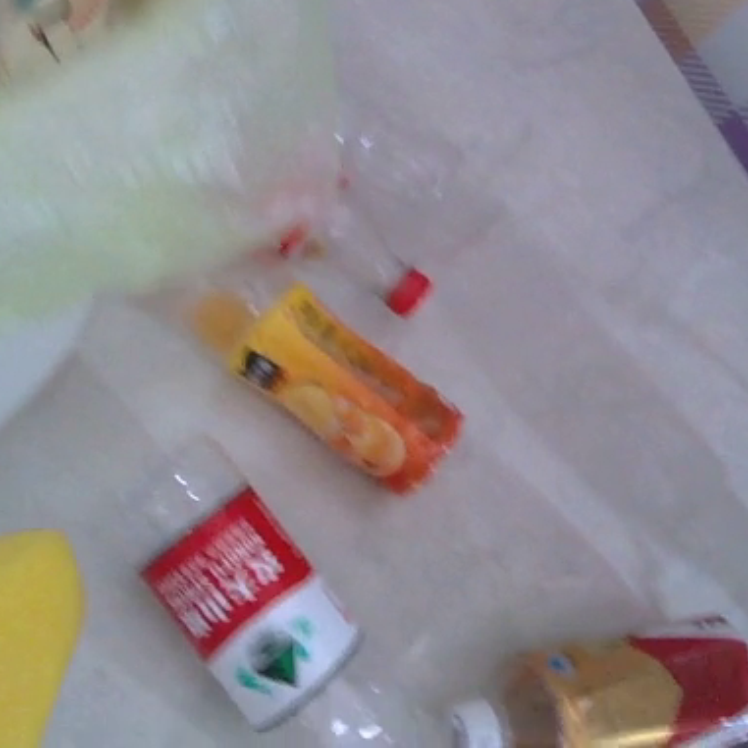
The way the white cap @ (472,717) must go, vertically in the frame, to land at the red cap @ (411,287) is up.
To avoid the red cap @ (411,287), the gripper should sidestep right.
